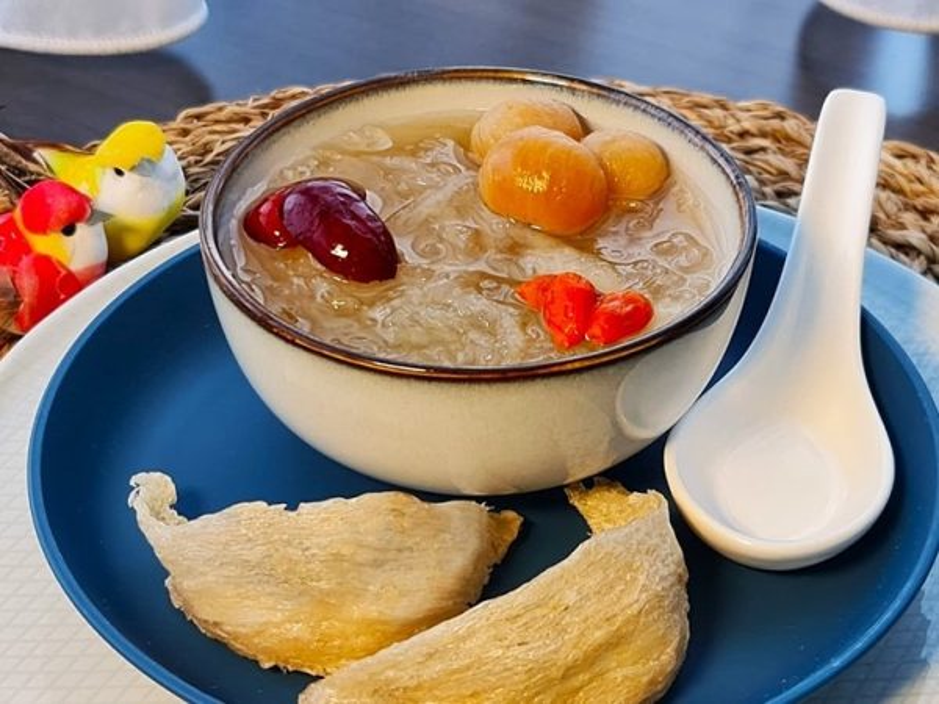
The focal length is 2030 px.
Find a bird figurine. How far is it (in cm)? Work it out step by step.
Pixel: (125, 183)
Endpoints: (38, 144), (166, 226)
Size in pixels = sqrt((166 - 38)**2 + (226 - 144)**2) = 152 px
Actual size ~ 3.9 cm
Depth = focal length * actual size / size in pixels = 2030 * 3.9 / 152 = 52.1 cm
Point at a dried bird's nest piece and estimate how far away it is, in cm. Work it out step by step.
Pixel: (321, 570)
Endpoints: (168, 570), (500, 560)
Size in pixels = sqrt((500 - 168)**2 + (570 - 560)**2) = 332 px
Actual size ~ 6.3 cm
Depth = focal length * actual size / size in pixels = 2030 * 6.3 / 332 = 38.5 cm
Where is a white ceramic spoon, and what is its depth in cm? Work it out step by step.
Pixel: (797, 380)
Endpoints: (759, 563), (863, 94)
Size in pixels = sqrt((863 - 759)**2 + (563 - 94)**2) = 480 px
Actual size ~ 10.5 cm
Depth = focal length * actual size / size in pixels = 2030 * 10.5 / 480 = 44.4 cm
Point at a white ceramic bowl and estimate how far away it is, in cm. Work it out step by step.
Pixel: (501, 398)
Endpoints: (215, 294), (726, 337)
Size in pixels = sqrt((726 - 215)**2 + (337 - 294)**2) = 513 px
Actual size ~ 10.1 cm
Depth = focal length * actual size / size in pixels = 2030 * 10.1 / 513 = 40.0 cm
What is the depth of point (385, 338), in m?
0.407
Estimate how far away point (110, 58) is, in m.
0.676
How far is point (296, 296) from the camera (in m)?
0.421
